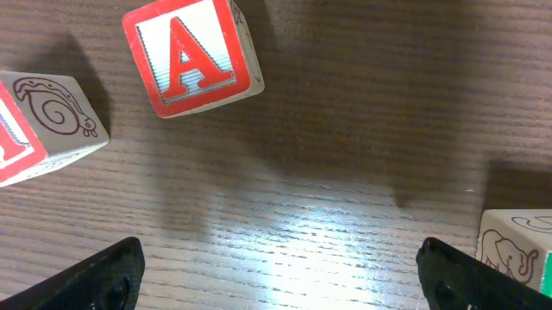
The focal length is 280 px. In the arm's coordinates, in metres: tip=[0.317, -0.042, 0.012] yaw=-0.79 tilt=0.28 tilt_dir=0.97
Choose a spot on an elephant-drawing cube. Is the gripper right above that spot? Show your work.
Elephant-drawing cube: at (517, 251)
Spot straight below the gripper: (278, 225)
Offset right in the image ≈ 0.078 m
Offset up in the image ≈ 0.004 m
Image right, in the arm's axes = (cos(yaw), sin(yaw)) = (cos(-0.79), sin(-0.79)) = (0.704, -0.710)
Image up, in the arm's axes = (-sin(yaw), cos(yaw)) = (0.710, 0.704)
Move = offset right × image right + offset up × image up = 0.078 × (0.704, -0.710) + 0.004 × (0.710, 0.704) = (0.058, -0.053) m
Goal = tip + move = (0.317, -0.042) + (0.058, -0.053) = (0.375, -0.095) m
Length of the move = √(0.058² + (-0.053)²) = 0.079 m
Lined up (within 0.02 m)? 0.079 ≥ 0.02, so no
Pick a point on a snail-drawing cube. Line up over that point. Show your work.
Snail-drawing cube: at (51, 112)
Spot straight below the gripper: (278, 225)
Offset right in the image ≈ -0.077 m
Offset up in the image ≈ 0.048 m
Image right, in the arm's axes = (cos(yaw), sin(yaw)) = (cos(-0.79), sin(-0.79)) = (0.704, -0.710)
Image up, in the arm's axes = (-sin(yaw), cos(yaw)) = (0.710, 0.704)
Move = offset right × image right + offset up × image up = -0.077 × (0.704, -0.710) + 0.048 × (0.710, 0.704) = (-0.020, 0.088) m
Goal = tip + move = (0.317, -0.042) + (-0.020, 0.088) = (0.297, 0.046) m
Length of the move = √((-0.020)² + 0.088²) = 0.090 m
Lined up before the move (within 0.02 m)? 0.090 ≥ 0.02, so no
